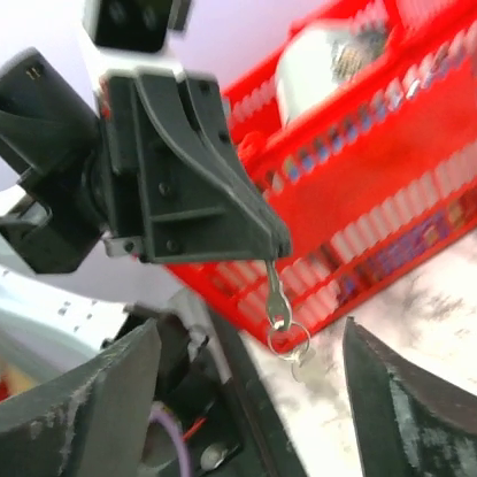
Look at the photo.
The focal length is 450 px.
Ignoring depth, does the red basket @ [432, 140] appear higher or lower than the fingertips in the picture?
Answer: Higher.
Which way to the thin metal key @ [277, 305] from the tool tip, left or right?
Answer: Right.
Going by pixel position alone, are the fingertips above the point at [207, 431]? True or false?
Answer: True.
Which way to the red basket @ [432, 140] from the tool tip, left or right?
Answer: Right.
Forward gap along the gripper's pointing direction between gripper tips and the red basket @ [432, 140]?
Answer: Approximately 289 millimeters.
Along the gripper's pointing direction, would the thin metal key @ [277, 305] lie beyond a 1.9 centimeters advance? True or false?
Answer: True.
